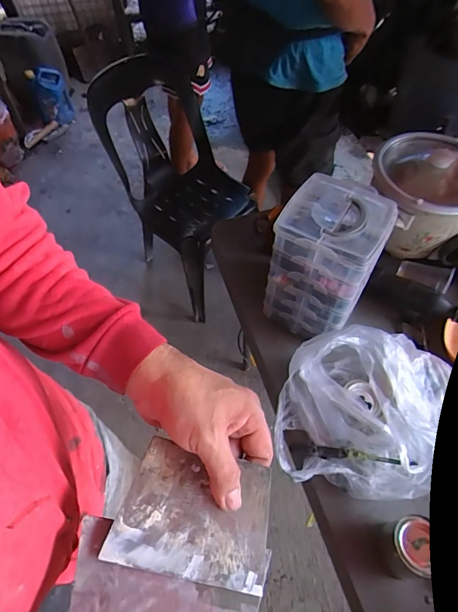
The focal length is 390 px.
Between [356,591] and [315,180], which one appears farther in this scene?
[315,180]

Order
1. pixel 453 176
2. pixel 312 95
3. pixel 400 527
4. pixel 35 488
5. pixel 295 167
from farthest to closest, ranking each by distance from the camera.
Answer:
pixel 295 167
pixel 312 95
pixel 453 176
pixel 400 527
pixel 35 488

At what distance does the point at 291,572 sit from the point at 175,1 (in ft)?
5.56

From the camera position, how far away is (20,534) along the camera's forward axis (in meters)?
0.26

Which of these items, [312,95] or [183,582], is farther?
[312,95]

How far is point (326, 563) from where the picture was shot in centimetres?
108.4

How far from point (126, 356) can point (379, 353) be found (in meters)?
0.34

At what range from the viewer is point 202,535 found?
300 millimetres

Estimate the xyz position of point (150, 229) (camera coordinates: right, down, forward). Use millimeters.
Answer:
(-266, -258, 1323)

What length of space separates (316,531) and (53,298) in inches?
43.52

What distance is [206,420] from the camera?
0.954 feet

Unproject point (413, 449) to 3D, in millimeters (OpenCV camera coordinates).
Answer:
(265, 206, 561)

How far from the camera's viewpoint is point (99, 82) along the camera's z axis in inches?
45.88

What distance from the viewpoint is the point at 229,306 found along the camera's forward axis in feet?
5.47

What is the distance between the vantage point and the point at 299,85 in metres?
0.95

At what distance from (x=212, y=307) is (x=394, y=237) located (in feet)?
3.32

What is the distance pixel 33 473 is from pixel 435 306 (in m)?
0.70

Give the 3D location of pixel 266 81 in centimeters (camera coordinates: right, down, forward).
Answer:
(9.4, -56.4, 98.2)

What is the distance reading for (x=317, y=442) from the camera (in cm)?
60.9

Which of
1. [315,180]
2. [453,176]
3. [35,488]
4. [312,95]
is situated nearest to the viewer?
[35,488]

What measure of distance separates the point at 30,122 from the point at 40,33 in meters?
0.46

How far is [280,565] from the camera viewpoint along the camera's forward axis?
1.08 m

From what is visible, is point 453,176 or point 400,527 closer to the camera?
point 400,527
